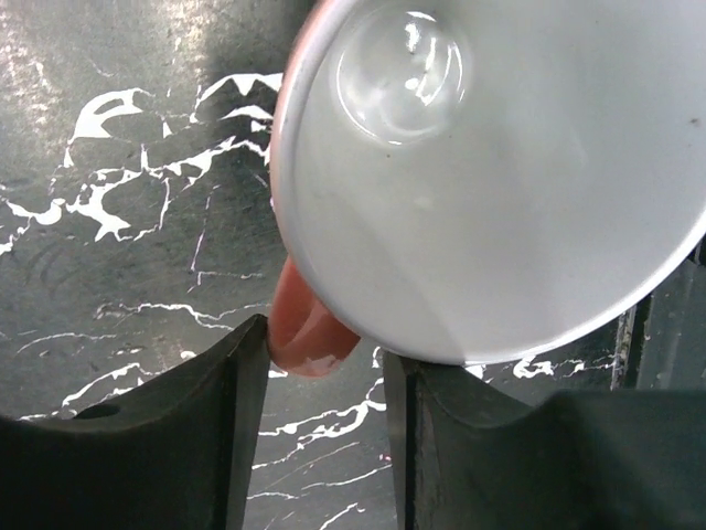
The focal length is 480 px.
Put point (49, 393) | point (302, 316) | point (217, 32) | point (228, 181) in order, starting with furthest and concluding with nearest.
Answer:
point (49, 393)
point (228, 181)
point (217, 32)
point (302, 316)

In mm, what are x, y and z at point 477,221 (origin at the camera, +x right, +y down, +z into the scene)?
(31, -11, 120)

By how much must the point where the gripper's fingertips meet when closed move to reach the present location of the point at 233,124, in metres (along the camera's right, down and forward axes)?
(-0.033, -0.068, 0.019)

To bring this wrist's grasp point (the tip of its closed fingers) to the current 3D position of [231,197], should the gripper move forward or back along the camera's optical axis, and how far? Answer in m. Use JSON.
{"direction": "forward", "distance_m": 0.032}

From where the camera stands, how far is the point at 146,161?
6.69 inches

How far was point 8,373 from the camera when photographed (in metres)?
0.21

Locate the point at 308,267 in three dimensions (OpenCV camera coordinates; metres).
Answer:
(-0.008, 0.001, 0.089)

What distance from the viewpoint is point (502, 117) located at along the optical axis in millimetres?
123

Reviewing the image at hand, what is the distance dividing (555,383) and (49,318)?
246 millimetres

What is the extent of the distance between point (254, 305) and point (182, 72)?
96 millimetres

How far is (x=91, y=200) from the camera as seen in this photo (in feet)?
0.57

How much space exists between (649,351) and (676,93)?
0.21 m

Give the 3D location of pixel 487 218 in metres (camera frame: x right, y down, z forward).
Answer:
(0.033, -0.012, 0.120)

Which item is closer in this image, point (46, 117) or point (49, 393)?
point (46, 117)

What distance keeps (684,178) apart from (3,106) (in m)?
0.19

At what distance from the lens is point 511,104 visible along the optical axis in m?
0.12

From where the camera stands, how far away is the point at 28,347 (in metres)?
0.20

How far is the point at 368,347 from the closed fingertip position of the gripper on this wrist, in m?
0.08

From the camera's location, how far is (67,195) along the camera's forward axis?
172mm

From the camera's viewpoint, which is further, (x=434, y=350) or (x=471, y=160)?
(x=471, y=160)

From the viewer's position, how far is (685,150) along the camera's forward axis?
86mm

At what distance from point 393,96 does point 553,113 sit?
0.05m

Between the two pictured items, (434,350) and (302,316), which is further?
(302,316)

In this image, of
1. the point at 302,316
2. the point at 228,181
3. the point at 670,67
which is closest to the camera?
the point at 670,67

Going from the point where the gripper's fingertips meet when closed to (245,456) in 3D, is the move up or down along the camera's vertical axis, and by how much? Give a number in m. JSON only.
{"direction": "down", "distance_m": 0.025}

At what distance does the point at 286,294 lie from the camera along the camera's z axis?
133 millimetres

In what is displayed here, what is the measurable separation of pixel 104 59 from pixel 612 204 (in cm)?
15.4
